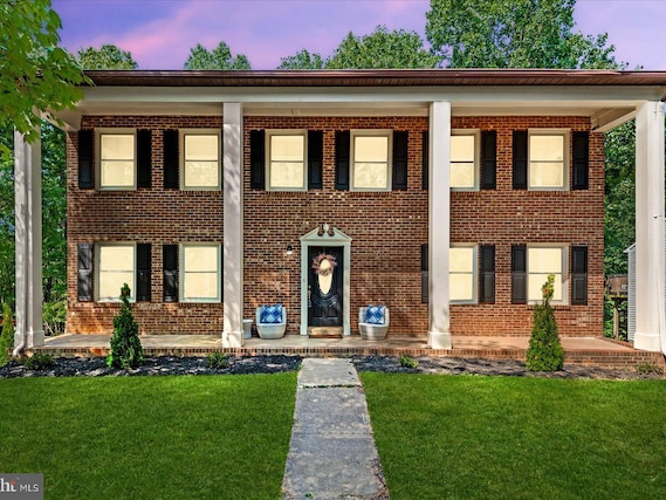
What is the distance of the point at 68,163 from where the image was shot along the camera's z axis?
1058 cm

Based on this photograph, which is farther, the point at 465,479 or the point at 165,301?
the point at 165,301

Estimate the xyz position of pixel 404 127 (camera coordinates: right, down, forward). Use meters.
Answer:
(1.75, -3.00, 10.50)

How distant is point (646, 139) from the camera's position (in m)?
8.48

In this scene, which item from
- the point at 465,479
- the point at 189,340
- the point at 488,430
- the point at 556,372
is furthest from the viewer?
the point at 189,340

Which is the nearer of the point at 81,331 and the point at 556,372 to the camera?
the point at 556,372

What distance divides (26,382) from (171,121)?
6459 mm

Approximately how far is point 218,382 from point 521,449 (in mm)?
4428

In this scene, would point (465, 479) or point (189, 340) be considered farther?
point (189, 340)

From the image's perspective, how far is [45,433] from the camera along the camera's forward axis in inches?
195

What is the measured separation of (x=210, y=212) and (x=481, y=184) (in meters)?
6.68

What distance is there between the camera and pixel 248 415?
546 centimetres

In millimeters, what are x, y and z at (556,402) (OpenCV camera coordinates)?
(3124, 2125, 5986)

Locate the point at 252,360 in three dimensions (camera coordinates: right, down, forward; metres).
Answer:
(-1.56, 2.13, 8.36)

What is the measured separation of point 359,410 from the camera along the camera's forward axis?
5751mm

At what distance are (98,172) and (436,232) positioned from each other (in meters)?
8.18

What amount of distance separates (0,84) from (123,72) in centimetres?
360

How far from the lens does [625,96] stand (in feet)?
28.1

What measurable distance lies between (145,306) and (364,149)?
659 centimetres

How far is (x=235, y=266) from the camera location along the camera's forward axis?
8.83 meters

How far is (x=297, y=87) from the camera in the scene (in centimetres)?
872

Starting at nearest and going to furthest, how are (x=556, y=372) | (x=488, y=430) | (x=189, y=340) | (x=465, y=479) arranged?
1. (x=465, y=479)
2. (x=488, y=430)
3. (x=556, y=372)
4. (x=189, y=340)

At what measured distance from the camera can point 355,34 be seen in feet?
94.7
